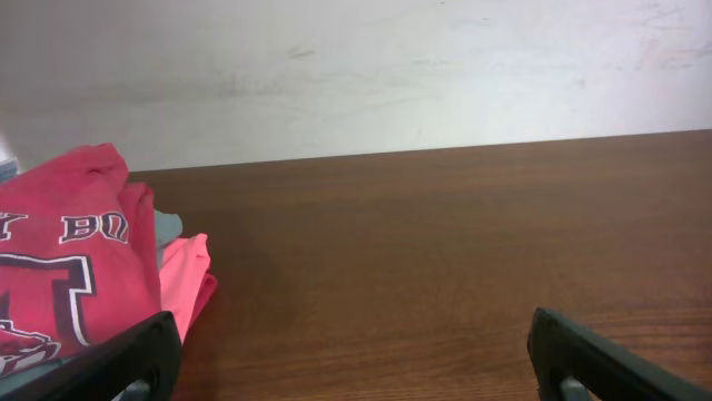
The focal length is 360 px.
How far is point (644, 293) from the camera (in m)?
0.320
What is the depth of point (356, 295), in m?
0.337
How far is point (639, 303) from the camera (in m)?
0.310
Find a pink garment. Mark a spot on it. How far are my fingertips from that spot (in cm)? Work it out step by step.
Where the fingertips would meet: at (353, 329), depth ≈ 9.5 cm
Pink garment: at (185, 273), depth ≈ 32.5 cm
Ahead = object depth - fingertip depth = 32.5 - 9.5 = 23.0 cm
Right of the fingertips ≈ -15.4 cm
Down from the fingertips ≈ 3.2 cm
Distance = √(ahead² + right² + down²) = √(23.0² + (-15.4)² + 3.2²) = 27.9 cm
